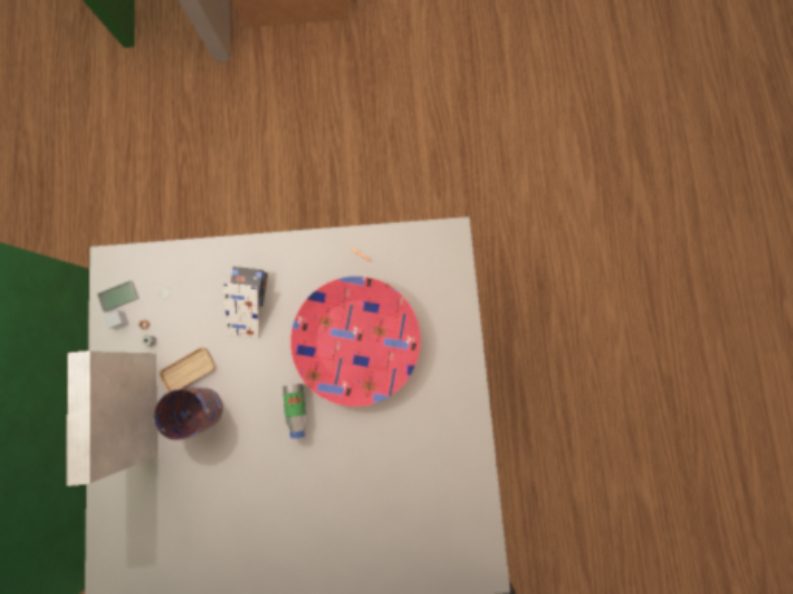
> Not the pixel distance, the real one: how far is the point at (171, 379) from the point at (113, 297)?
Approx. 23 cm
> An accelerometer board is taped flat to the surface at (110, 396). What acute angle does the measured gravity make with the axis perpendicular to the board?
Approx. 90 deg
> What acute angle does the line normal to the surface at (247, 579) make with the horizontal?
Approx. 90 deg
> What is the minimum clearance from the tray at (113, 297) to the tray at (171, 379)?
Approx. 17 cm
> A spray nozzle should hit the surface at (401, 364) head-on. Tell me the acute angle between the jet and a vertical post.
Approx. 33 deg
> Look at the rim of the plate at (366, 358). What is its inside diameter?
Approx. 27 cm
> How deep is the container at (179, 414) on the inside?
Approx. 10 cm
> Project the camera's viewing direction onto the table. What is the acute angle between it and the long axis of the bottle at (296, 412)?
Approx. 7 deg
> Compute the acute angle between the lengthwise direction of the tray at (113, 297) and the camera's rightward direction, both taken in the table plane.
Approx. 23 deg
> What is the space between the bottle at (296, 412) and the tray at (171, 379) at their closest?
Approx. 16 cm
